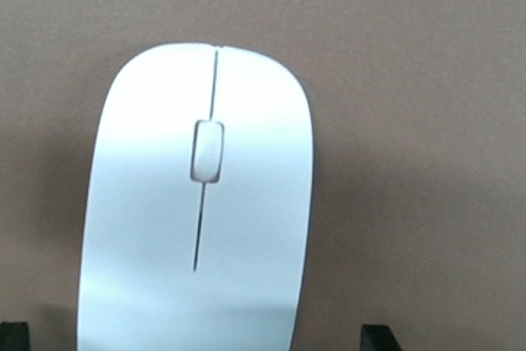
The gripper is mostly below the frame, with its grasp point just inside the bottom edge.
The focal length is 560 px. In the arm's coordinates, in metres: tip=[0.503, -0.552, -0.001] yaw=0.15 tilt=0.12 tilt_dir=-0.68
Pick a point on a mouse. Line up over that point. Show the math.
Mouse: pixel (203, 174)
Spot straight below the gripper: (196, 337)
Gap right in the picture ≈ 0.003 m
Gap up in the picture ≈ 0.053 m
Picture right, in the arm's axes = (cos(yaw), sin(yaw)) = (cos(0.15), sin(0.15)) = (0.989, 0.149)
Picture up, in the arm's axes = (-sin(yaw), cos(yaw)) = (-0.149, 0.989)
Move = gap right × picture right + gap up × picture up = 0.003 × (0.989, 0.149) + 0.053 × (-0.149, 0.989) = (-0.005, 0.053) m
Target = tip + move = (0.503, -0.552) + (-0.005, 0.053) = (0.498, -0.499) m
Distance to move = √((-0.005)² + 0.053²) = 0.053 m
Already lined up (within 0.02 m)? 0.053 ≥ 0.02, so no
